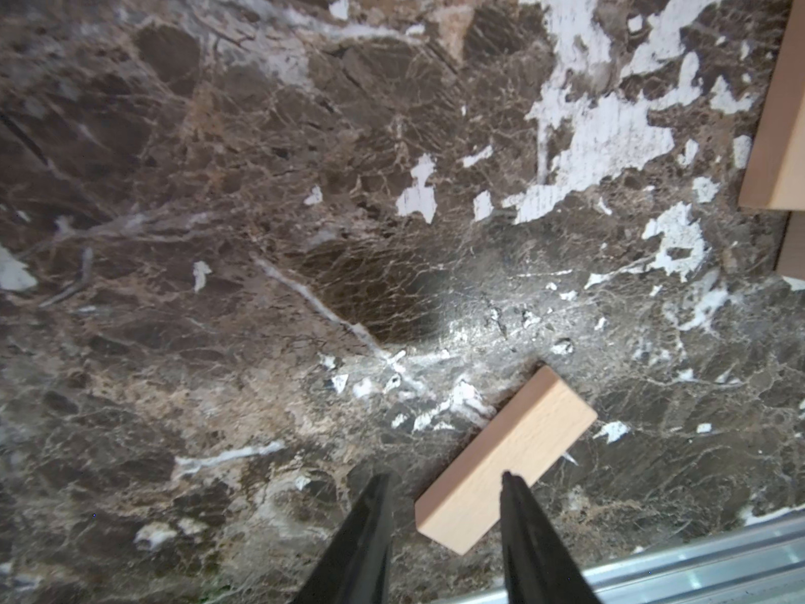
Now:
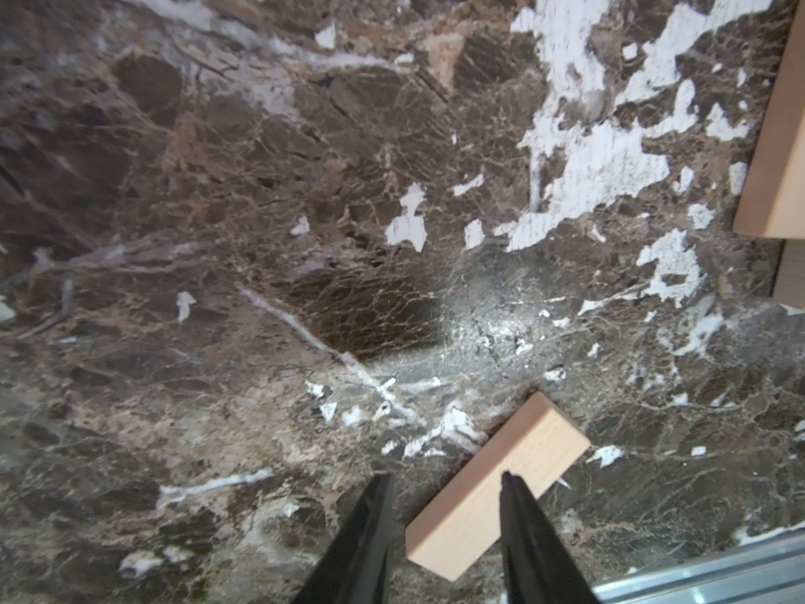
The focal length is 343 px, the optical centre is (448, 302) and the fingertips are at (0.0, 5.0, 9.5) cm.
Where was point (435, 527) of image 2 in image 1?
[444, 501]
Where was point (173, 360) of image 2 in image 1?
[189, 330]
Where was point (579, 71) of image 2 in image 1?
[585, 43]
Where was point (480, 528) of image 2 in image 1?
[488, 501]
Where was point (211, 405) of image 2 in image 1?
[225, 376]
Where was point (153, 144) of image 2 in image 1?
[172, 114]
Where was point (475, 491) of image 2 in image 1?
[482, 465]
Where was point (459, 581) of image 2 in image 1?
[467, 557]
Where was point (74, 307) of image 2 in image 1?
[94, 276]
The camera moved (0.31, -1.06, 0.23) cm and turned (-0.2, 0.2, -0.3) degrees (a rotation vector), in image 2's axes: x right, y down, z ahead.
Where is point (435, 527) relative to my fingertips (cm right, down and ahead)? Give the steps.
Same point in image 1: (444, 501)
Lens distortion: small, but non-square pixels can throw off triangulation
Depth by eye ≈ 14.8 cm
Right of the camera ≈ -0.6 cm
Down from the camera ≈ 9.1 cm
From the fingertips = (right, down, depth) − fingertips = (-0.6, 9.1, 14.8) − (0.0, 5.0, 9.5) = (-0.6, 4.1, 5.3) cm
Would the fingertips close on that exact spot? no
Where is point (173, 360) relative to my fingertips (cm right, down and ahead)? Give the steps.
Same point in image 1: (189, 330)
Lens distortion: small
Without the rotation = (189, 330) rotated by (0.2, -0.2, 0.3) degrees = (187, 328)
Disparity in y = 328 − 360 = -32 px
Pixels from centre = 328 − 302 = 26 px
Depth = (focal length × move down − pixels from centre × move ahead) ÷ disparity = (343 × (-1.06) − 26 × 0.23) ÷ (-32) = (-363.58 − 5.98) ÷ (-32) = -369.56 ÷ (-32) = 11.5 cm
Right of the camera = (x − centre x) × depth ÷ focal length = (173 − 448) × 11.5 ÷ 343 = -9.2 cm
Down from the camera = (y − centre y) × depth ÷ focal length = (360 − 302) × 11.5 ÷ 343 = 1.9 cm
From the fingertips = (right, down, depth) − fingertips = (-9.2, 1.9, 11.5) − (0.0, 5.0, 9.5) = (-9.2, -3.1, 2.0) cm
Would the fingertips close on that exact spot? no
